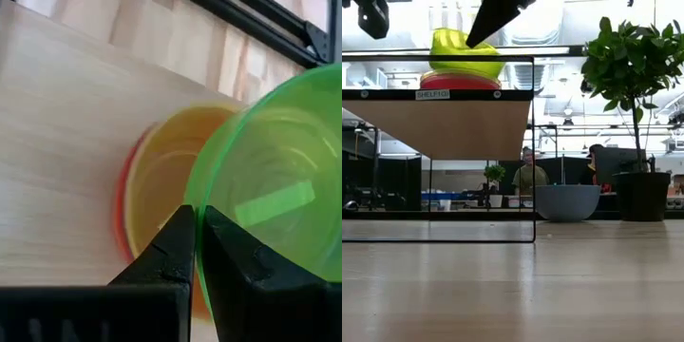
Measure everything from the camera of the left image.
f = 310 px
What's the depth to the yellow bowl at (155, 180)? 199 mm
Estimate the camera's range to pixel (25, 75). 187 mm
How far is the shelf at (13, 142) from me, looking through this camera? 177 mm
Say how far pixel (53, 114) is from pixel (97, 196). 57 mm
